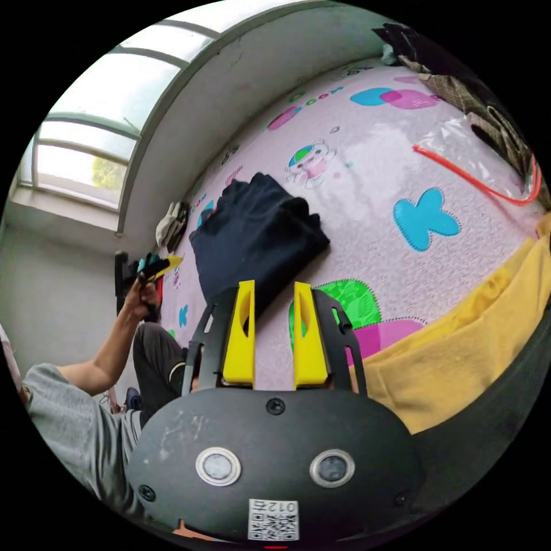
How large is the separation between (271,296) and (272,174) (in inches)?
13.17

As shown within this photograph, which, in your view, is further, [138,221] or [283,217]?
[138,221]

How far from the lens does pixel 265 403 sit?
0.04 metres

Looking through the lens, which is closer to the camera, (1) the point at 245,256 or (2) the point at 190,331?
(1) the point at 245,256

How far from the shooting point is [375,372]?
0.13m

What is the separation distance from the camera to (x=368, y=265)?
0.21 m

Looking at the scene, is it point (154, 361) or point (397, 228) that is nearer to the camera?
point (397, 228)

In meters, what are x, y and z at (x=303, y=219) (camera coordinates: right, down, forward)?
(0.048, -0.106, 0.261)

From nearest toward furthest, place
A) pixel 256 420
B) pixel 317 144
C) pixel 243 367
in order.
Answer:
pixel 256 420 → pixel 243 367 → pixel 317 144

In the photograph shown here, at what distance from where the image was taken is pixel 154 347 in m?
0.45

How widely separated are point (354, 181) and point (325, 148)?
142 millimetres

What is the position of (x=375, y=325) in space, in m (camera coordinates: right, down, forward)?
(0.134, 0.058, 0.186)

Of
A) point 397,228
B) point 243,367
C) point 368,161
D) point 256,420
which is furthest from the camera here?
point 368,161

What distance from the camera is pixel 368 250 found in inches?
8.30

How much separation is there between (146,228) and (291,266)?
1719 millimetres

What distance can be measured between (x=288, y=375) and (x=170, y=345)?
1.597 feet

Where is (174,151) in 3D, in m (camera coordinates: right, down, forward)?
(-0.643, -0.825, 0.696)

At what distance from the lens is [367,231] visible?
0.707 feet

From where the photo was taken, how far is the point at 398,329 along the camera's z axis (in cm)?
16.5

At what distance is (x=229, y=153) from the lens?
26.13 inches

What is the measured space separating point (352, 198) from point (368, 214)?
0.04m

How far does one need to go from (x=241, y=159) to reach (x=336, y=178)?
48.6 centimetres

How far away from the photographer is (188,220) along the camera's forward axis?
2.703 feet
